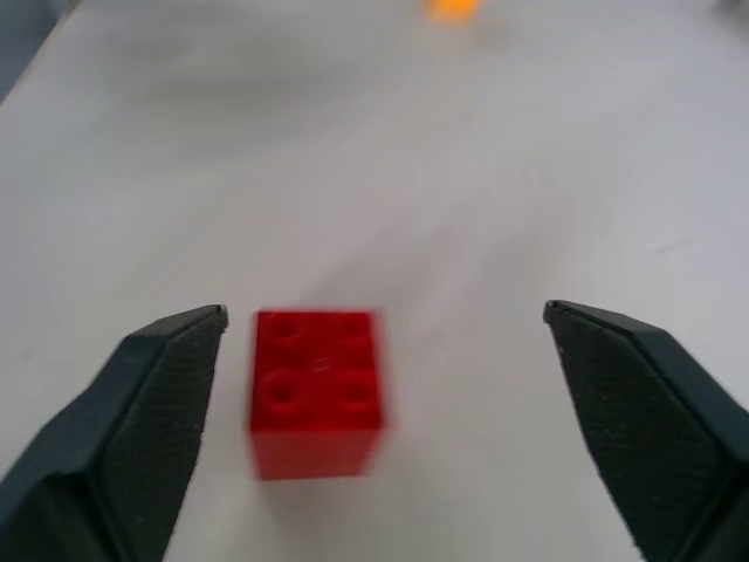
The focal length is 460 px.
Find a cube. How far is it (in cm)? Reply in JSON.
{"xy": [316, 391], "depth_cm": 11.2}
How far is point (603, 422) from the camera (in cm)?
8.1
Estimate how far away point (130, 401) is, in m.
0.062
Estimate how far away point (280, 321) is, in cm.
12.3
